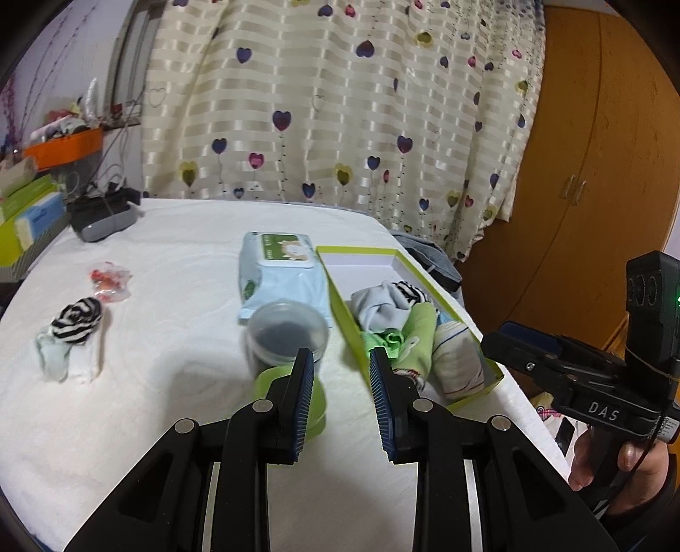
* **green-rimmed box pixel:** (494, 374)
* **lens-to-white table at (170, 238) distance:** 381mm
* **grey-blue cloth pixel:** (378, 308)
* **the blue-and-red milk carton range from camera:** blue-and-red milk carton not visible
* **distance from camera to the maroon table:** maroon table not found
